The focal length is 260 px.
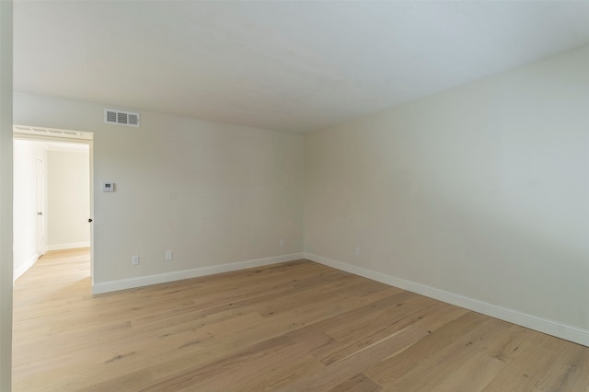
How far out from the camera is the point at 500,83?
2740 mm

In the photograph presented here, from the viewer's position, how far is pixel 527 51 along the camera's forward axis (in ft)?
7.64

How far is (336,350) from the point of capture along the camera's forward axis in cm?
221

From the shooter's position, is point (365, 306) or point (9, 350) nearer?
point (9, 350)

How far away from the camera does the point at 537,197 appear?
8.25ft

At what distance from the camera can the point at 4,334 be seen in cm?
126

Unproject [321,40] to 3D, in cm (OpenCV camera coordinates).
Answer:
(22, -126, 212)

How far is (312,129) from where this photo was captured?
496 centimetres

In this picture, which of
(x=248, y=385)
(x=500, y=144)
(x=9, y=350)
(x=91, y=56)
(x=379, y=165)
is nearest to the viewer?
(x=9, y=350)

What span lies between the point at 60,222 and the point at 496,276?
8.49 meters

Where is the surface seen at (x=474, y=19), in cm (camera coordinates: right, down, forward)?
(130, -127, 189)

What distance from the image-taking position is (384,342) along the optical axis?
2322 millimetres

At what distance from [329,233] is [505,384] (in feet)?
10.5

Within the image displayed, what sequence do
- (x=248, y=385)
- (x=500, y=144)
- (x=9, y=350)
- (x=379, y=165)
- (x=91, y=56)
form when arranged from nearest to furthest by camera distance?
(x=9, y=350) < (x=248, y=385) < (x=91, y=56) < (x=500, y=144) < (x=379, y=165)

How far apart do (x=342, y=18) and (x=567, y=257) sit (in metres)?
2.82

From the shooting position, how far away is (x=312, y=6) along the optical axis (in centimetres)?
173

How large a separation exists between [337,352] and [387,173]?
2542mm

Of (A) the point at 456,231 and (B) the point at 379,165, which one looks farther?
(B) the point at 379,165

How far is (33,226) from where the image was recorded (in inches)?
199

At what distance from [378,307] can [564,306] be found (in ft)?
5.37

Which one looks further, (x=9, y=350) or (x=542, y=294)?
(x=542, y=294)

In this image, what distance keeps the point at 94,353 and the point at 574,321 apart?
13.6 feet

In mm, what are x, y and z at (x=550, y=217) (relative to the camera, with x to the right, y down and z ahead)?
(2391, 202, 2441)
